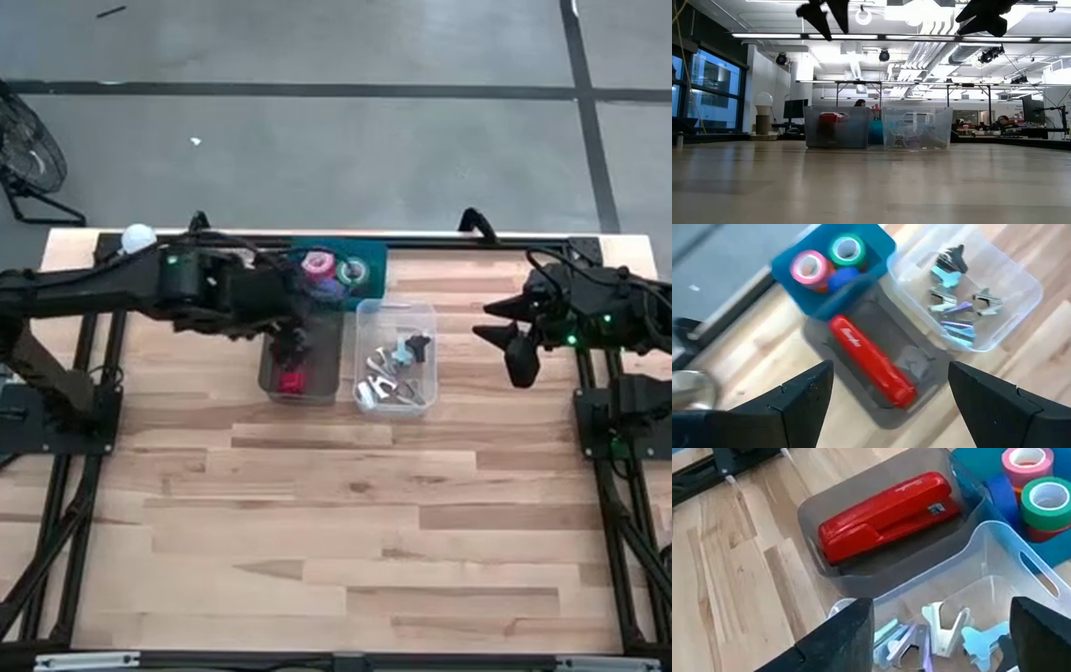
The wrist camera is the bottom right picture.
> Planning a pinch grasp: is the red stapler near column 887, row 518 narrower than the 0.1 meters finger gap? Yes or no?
yes
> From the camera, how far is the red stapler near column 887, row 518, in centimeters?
Looks like 45 centimeters.
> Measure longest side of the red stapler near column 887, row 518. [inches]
It comes to about 7 inches.
